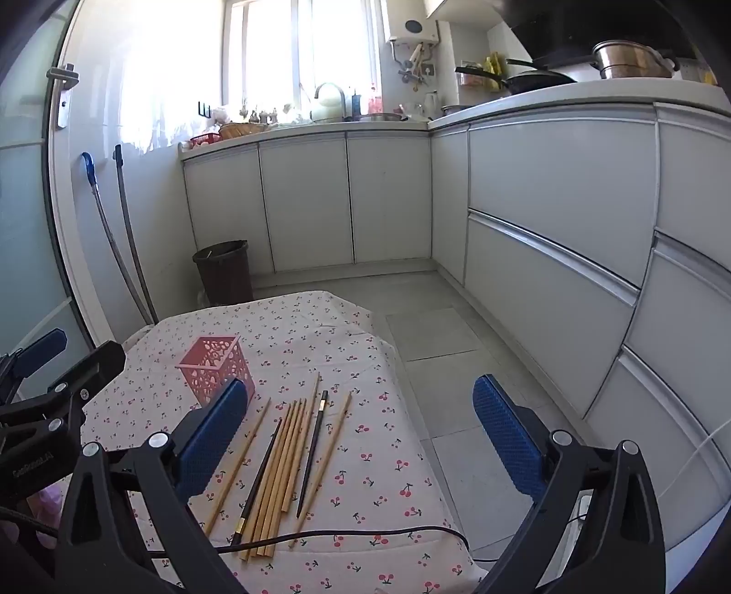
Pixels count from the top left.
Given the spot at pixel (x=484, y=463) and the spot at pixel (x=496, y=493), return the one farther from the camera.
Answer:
The spot at pixel (x=484, y=463).
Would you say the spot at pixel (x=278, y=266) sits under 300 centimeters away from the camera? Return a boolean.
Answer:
True
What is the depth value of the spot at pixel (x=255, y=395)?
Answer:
40.0 centimeters.
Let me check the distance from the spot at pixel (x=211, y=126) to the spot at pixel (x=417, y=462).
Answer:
194.2 centimeters.
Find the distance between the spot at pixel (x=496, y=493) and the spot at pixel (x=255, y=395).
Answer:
51.5 centimeters.
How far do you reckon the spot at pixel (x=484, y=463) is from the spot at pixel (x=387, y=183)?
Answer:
118.8 centimeters.
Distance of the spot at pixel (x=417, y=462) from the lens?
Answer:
28.8 centimeters.
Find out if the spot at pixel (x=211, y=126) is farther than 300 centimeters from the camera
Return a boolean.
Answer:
False
